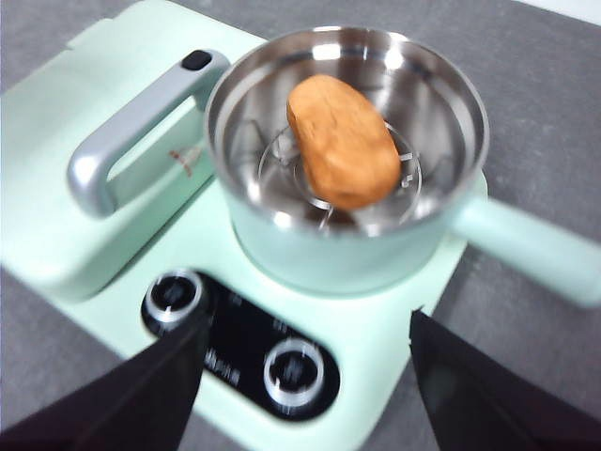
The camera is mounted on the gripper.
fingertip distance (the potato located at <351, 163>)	5.0 in
